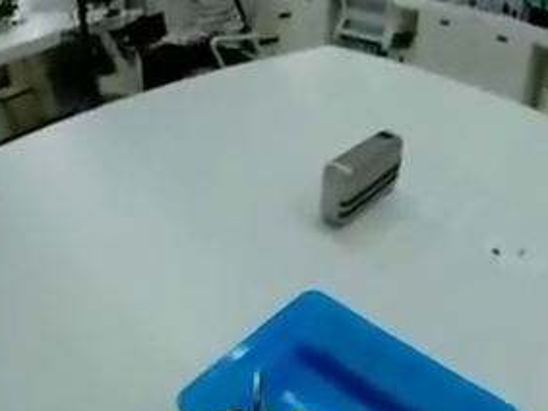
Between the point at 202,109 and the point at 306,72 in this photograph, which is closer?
the point at 202,109

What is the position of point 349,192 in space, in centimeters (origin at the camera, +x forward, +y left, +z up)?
(39.1, -7.3, 1.2)

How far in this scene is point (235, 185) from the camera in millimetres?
477

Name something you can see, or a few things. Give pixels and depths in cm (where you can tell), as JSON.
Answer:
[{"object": "tweezers", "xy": [256, 400]}, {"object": "container", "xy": [374, 390], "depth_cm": 25.3}]

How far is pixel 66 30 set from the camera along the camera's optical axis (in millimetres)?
1694

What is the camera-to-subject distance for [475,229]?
412 mm

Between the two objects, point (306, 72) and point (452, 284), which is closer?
point (452, 284)

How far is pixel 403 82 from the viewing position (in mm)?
834

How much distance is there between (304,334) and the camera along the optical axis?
0.28m

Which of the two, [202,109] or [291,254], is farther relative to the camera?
[202,109]

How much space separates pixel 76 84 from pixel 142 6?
671 millimetres

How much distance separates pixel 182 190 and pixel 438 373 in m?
0.34

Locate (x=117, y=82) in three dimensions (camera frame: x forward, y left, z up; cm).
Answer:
(213.4, 88.5, 70.5)

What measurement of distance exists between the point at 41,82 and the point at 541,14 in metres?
5.31

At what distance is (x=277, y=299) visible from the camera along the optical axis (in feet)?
1.09

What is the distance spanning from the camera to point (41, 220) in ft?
1.37

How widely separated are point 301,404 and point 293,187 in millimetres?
272

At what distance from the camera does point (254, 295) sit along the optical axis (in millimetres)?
338
